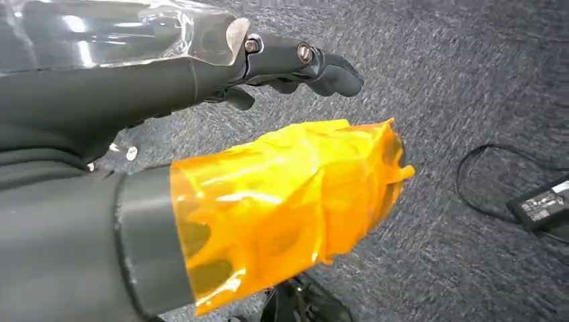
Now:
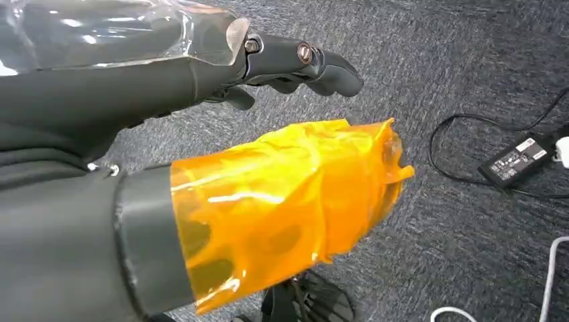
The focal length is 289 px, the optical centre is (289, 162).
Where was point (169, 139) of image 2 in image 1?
[190, 129]
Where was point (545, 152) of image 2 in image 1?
out of view
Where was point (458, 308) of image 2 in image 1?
out of view
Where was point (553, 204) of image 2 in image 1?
out of view
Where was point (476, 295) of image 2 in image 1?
out of view
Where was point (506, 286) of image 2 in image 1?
out of view
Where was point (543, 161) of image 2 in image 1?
out of view
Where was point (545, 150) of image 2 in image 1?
out of view
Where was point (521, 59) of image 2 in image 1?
out of view
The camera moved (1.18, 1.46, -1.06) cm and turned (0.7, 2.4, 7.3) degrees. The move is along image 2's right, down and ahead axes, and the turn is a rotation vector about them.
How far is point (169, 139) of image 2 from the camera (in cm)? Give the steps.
Same point in image 1: (190, 129)
Lens distortion: small
Corrected for the turn = (190, 129) rotated by (-0.7, -2.4, -7.3) degrees = (173, 146)
Disparity in y = 146 - 139 = 7 px, too small to triangulate
Depth ≈ 60.5 cm
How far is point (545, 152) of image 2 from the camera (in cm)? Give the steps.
Same point in image 1: out of view, so can't triangulate
Depth ≈ 36.1 cm
